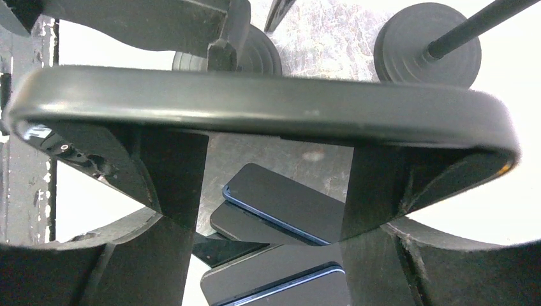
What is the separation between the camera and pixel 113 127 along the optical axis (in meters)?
0.04

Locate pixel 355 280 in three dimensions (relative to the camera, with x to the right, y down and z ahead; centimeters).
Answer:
(3.5, 5.1, 11.1)

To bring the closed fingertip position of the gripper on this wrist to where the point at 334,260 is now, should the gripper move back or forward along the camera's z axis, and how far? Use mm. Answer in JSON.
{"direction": "forward", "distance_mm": 130}

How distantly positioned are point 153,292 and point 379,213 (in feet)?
0.24

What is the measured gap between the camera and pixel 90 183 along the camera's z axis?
0.28 metres

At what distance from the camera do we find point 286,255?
0.28 metres

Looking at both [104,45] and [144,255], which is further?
[104,45]

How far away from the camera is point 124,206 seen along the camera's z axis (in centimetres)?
28.0

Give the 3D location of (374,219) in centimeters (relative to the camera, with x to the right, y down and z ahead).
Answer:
(3.2, 2.0, 8.4)

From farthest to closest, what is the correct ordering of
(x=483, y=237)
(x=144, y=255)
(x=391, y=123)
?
(x=483, y=237), (x=144, y=255), (x=391, y=123)

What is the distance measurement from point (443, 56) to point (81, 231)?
1.336 feet

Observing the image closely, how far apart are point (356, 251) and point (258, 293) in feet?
0.65

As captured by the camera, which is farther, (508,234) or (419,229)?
(508,234)

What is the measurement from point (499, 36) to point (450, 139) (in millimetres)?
378

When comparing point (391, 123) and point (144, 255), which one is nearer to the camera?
point (391, 123)

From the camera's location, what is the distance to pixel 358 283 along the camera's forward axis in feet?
0.35

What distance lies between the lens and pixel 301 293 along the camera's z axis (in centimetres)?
27.1

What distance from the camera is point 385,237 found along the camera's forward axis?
0.270 ft

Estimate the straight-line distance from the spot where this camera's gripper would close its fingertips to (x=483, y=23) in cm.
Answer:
22.3

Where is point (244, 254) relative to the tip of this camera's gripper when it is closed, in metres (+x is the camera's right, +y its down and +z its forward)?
(-0.023, 0.085, 0.129)

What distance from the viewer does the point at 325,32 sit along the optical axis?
298 mm

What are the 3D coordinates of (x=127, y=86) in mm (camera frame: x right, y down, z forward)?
(-21, -10, 41)

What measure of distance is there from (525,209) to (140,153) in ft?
1.31

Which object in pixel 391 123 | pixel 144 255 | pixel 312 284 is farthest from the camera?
pixel 312 284

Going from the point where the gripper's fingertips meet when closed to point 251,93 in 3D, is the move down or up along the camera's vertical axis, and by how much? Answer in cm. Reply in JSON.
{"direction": "up", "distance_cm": 2.6}

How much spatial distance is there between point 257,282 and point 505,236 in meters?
0.28

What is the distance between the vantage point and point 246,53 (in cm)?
28.0
